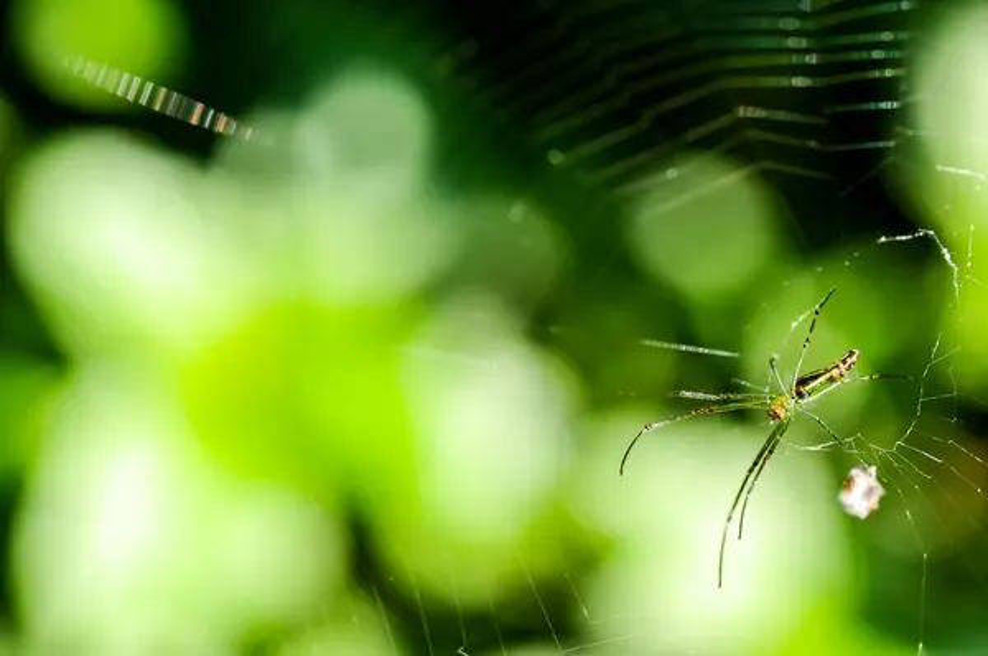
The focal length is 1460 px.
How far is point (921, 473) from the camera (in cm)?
29.5
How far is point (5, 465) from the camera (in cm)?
30.6
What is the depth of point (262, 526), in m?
0.292
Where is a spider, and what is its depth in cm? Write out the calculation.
Pixel: (774, 411)
Endpoints: (623, 473), (853, 348)
Size in pixels = √((853 - 623)² + (473 - 348)²) = 262 px
Actual size ≈ 5.5 cm
Distance from the camera = focal length · actual size / size in pixels = 1460 · 5.5 / 262 = 30.6 cm
